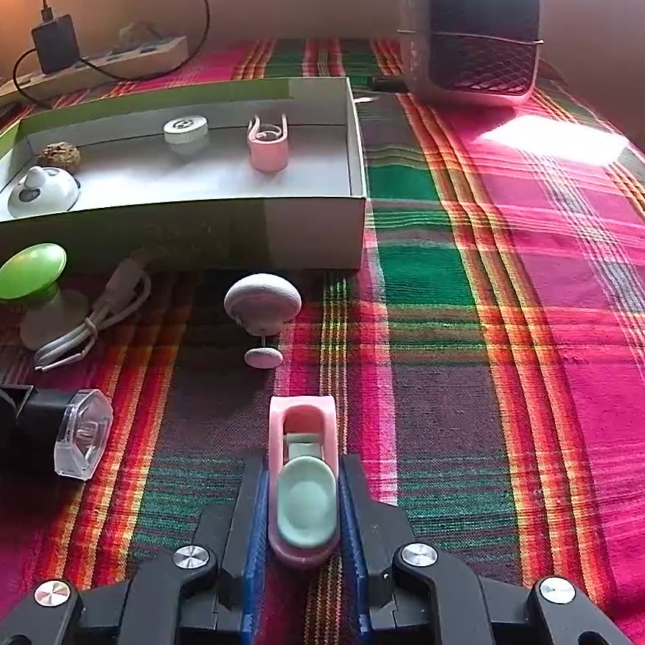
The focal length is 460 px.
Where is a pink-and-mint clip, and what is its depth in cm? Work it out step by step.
Position in the image: (302, 424)
Endpoints: (269, 483), (336, 482)
Apparent span = sqrt((336 - 269)^2 + (483 - 482)^2) = 67 px
True span: about 1.7 cm
Depth = focal length * true span / apparent span = 460 * 1.7 / 67 = 11.7 cm
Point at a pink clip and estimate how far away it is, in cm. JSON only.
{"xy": [265, 141], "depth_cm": 22.4}
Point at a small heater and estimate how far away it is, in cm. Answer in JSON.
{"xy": [470, 5], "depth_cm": 23.6}
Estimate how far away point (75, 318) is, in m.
0.170
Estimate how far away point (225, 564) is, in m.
0.076
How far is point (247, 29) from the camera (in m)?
0.461
